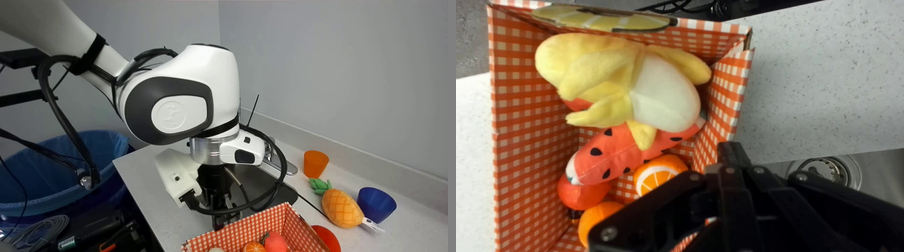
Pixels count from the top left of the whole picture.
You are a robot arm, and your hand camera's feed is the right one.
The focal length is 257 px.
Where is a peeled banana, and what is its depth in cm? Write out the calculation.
Pixel: (666, 95)
Edges: (535, 60), (699, 111)
Apparent size = sqrt((699 - 535)**2 + (111 - 60)**2) = 172 px
True size ~ 12.4 cm
Distance from the camera = focal length * true size / apparent size = 257 * 12.4 / 172 = 18.5 cm
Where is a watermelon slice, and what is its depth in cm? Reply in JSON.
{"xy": [613, 153], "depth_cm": 23.0}
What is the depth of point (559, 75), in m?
0.18
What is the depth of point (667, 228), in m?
0.10
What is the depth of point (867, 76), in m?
0.24
